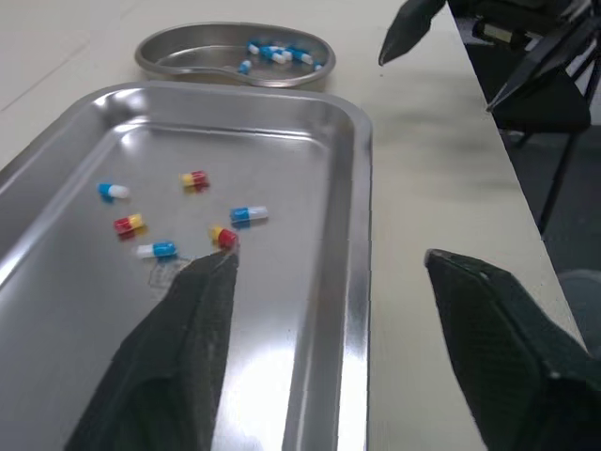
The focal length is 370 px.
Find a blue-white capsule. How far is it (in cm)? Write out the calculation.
Location: (247, 213)
Edge pixels: (230, 216), (267, 211)
Apparent size = sqrt((267 - 230)^2 + (216 - 211)^2) = 37 px
Real size: about 2.2 cm
Depth = focal length * real size / apparent size = 370 * 2.2 / 37 = 22.0 cm
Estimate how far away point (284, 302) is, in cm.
18.0
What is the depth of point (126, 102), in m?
0.27
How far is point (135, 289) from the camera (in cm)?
18.2
